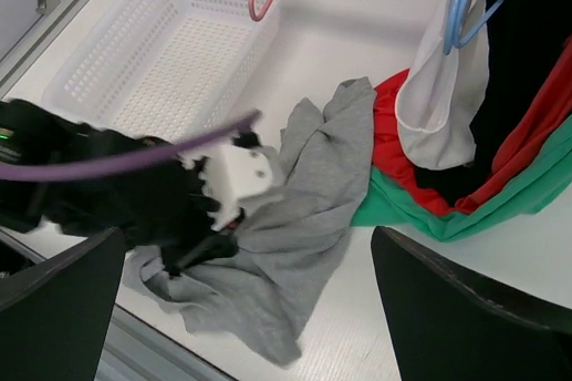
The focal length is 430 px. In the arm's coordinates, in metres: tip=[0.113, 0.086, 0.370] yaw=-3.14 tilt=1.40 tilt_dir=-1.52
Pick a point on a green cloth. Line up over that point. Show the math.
Green cloth: at (387, 205)
Spot straight below the gripper: (328, 365)
Gap right in the image ~ 0.083 m
Gap up in the image ~ 0.162 m
Image right, in the arm's axes = (cos(yaw), sin(yaw)) = (cos(-3.14), sin(-3.14)) = (-1.000, -0.002)
Image up, in the arm's axes = (-sin(yaw), cos(yaw)) = (0.002, -1.000)
Move = gap right * image right + gap up * image up = 0.083 * (-1.000, -0.002) + 0.162 * (0.002, -1.000) = (-0.083, -0.162) m
Goal = tip + move = (0.113, 0.086) + (-0.083, -0.162) = (0.030, -0.076) m
Length of the move = sqrt((-0.083)**2 + (-0.162)**2) = 0.182 m
Already lined up (within 0.02 m)? 0.182 >= 0.02, so no
